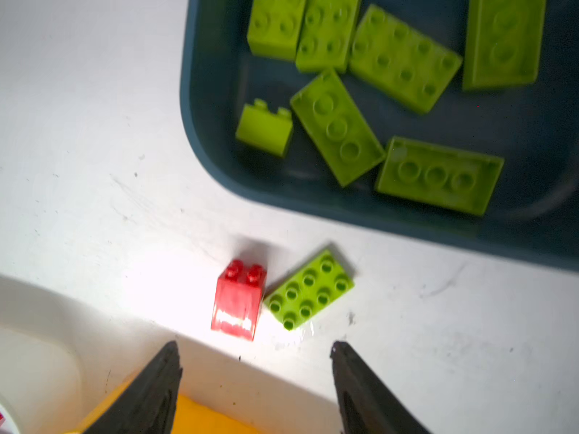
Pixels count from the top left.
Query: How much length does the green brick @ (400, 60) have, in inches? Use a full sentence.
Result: In real life, the green brick @ (400, 60) is about 2.4 inches long.
